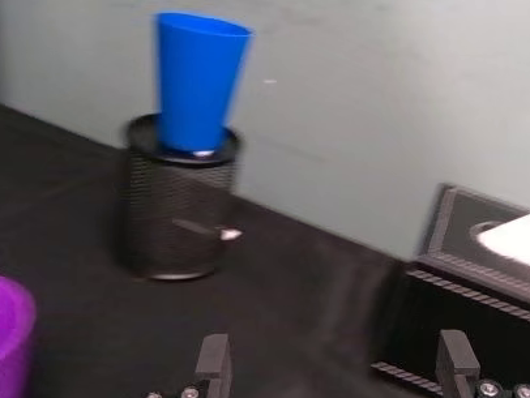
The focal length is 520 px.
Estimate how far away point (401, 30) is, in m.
0.648
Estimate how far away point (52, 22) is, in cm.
87.0
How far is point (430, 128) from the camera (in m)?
0.675
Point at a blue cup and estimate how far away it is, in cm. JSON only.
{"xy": [200, 48], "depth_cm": 31.0}
